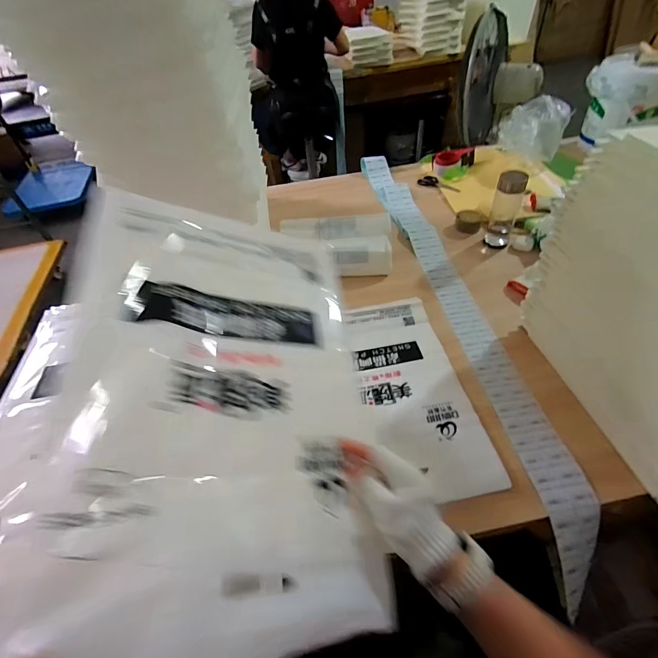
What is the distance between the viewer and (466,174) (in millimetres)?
1189

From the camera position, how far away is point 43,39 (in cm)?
56.5

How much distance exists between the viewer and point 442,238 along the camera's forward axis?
1.01 meters

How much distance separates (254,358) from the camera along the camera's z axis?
37.9 cm

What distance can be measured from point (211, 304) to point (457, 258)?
76.5cm

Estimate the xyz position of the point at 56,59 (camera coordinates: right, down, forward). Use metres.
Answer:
(-0.440, -0.434, 0.586)

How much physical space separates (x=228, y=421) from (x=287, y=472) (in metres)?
0.07

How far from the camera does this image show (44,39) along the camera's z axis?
0.57 m

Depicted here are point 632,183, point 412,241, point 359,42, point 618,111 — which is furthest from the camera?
point 359,42

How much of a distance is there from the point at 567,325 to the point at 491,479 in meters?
0.30

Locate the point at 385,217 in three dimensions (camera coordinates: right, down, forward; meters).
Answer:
(0.150, -0.292, 0.955)

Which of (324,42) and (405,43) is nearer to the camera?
(324,42)

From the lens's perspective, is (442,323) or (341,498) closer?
(341,498)

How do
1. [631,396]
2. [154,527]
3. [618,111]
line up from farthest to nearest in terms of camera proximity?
[618,111], [631,396], [154,527]

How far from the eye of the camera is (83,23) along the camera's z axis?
1.861ft

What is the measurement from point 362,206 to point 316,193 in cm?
16.7

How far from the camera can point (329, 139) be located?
7.119ft

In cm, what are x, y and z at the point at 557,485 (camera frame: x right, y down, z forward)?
(34.8, 23.8, 55.3)

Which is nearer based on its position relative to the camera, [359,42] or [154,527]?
[154,527]

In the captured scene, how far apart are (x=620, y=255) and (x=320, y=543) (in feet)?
1.72

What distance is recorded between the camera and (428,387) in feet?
2.27

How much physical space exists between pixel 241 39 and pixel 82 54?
5.546ft

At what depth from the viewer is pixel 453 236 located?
1010 mm
